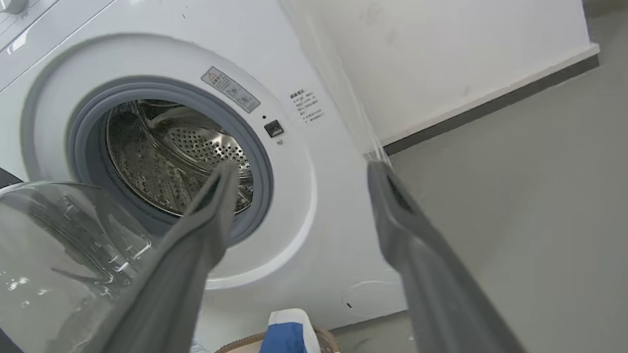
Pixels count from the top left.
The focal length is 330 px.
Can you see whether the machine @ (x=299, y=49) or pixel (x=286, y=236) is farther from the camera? pixel (x=286, y=236)
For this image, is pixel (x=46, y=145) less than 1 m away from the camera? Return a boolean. true
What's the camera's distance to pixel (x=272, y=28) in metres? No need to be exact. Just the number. 0.37
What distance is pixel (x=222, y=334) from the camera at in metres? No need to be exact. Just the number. 0.74
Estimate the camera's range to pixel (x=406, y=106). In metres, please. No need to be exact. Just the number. 1.04
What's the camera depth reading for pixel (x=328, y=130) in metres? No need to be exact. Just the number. 0.45
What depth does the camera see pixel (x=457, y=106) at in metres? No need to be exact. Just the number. 1.04
